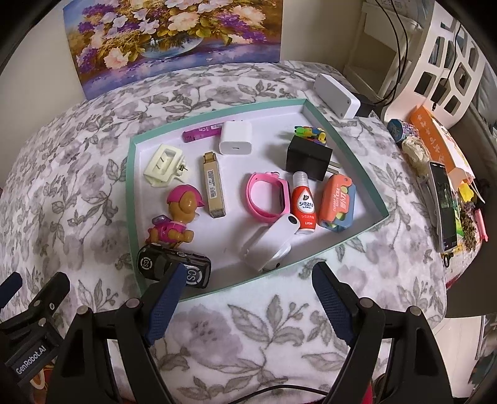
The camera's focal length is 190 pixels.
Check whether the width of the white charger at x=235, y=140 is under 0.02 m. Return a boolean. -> false
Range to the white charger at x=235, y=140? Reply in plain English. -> The camera is separated from the white charger at x=235, y=140 by 0.225 m.
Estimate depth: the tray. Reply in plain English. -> Seen from the camera, the tray lies at a depth of 0.203 m.
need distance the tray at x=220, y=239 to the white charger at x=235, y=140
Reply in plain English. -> In the real scene, the tray at x=220, y=239 and the white charger at x=235, y=140 are separated by 0.120 m, point to point.
